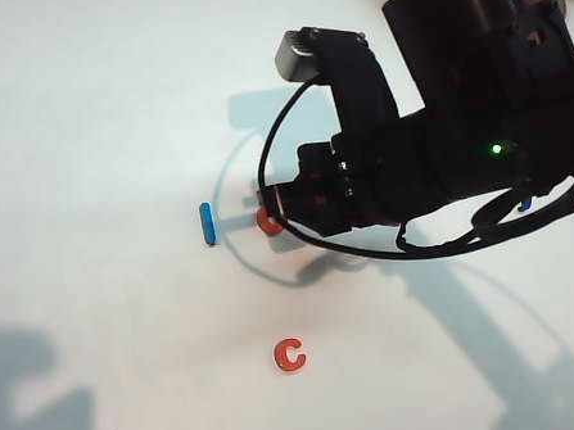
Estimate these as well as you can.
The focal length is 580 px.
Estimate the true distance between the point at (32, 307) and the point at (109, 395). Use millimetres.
77 millimetres.
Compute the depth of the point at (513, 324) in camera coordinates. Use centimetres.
49.5 centimetres.
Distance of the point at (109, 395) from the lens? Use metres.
0.386 metres.
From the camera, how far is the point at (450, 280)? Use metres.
0.491 metres.
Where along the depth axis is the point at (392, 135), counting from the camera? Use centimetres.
33.4 centimetres.
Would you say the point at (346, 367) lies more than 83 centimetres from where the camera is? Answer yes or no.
No.
